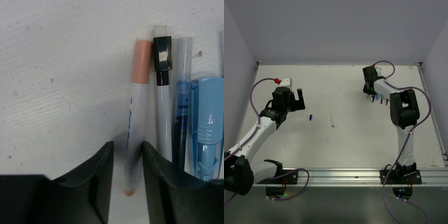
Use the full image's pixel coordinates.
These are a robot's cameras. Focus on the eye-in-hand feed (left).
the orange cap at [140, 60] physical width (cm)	1.2
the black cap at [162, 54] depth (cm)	12.6
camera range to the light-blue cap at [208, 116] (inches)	5.2
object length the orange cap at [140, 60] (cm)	3.0
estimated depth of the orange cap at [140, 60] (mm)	130
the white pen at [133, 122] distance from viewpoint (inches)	5.4
